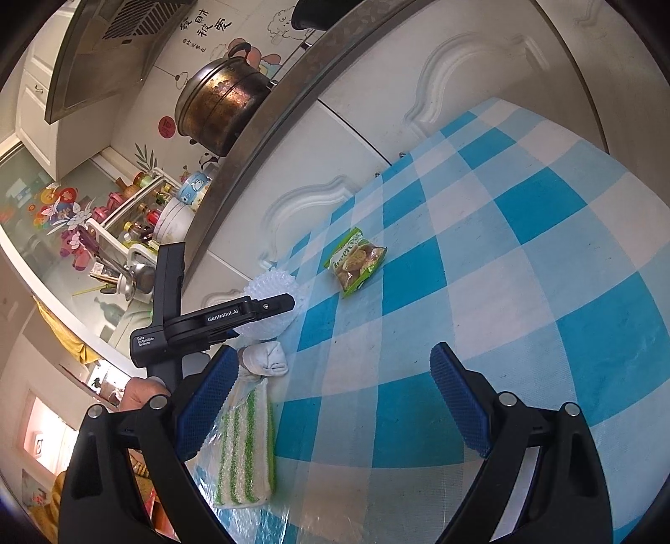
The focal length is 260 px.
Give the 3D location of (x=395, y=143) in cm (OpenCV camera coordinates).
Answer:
(8.9, -20.5, 35.0)

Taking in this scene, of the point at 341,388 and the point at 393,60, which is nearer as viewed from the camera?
the point at 341,388

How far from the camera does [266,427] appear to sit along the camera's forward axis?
196 mm

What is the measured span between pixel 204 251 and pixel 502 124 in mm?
613

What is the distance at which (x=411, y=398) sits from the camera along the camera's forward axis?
0.13m

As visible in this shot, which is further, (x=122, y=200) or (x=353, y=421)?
(x=122, y=200)

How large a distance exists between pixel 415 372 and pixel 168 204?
25.81 inches

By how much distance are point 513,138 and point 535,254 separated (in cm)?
14.1

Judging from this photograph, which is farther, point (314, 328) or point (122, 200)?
point (122, 200)

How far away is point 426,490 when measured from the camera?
88 millimetres

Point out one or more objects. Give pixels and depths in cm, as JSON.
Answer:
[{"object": "green-striped sponge cloth", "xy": [245, 452], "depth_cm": 17.6}]

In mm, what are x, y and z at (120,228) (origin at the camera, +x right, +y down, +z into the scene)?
(-709, -161, 614)

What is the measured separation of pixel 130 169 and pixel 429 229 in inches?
54.46

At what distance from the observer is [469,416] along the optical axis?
7.0cm

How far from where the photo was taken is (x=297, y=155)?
0.38 meters

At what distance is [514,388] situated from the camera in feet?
0.29

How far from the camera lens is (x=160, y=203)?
28.72 inches

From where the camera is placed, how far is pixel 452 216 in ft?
0.63
